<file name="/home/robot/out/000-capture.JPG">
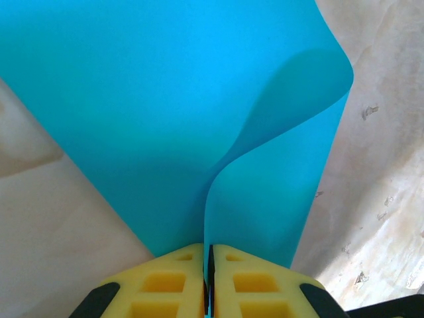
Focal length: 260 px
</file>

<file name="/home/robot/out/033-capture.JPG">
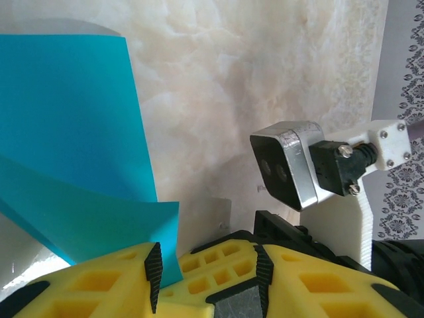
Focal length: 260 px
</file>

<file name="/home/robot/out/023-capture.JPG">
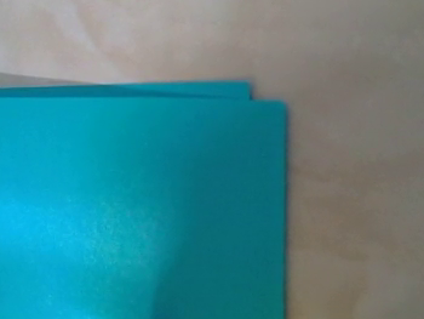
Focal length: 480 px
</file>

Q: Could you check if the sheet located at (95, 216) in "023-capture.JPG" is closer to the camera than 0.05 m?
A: no
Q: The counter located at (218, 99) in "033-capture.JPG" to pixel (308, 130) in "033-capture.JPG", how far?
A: 0.059 m
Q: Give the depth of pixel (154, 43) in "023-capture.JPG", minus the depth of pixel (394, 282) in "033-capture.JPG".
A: -0.062 m
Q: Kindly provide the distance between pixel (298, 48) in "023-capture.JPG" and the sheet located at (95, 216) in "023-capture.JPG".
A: 0.047 m
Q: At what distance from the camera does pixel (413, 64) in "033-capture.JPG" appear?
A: 0.543 m
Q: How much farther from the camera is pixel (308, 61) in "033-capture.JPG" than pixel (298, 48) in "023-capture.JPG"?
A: 0.185 m
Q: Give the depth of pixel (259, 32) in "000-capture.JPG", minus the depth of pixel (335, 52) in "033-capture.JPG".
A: -0.219 m
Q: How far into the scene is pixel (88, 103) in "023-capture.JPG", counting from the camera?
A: 0.080 m
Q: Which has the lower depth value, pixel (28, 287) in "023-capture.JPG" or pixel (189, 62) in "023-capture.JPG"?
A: pixel (189, 62) in "023-capture.JPG"
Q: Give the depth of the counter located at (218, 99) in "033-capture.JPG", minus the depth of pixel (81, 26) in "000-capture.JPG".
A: 0.098 m
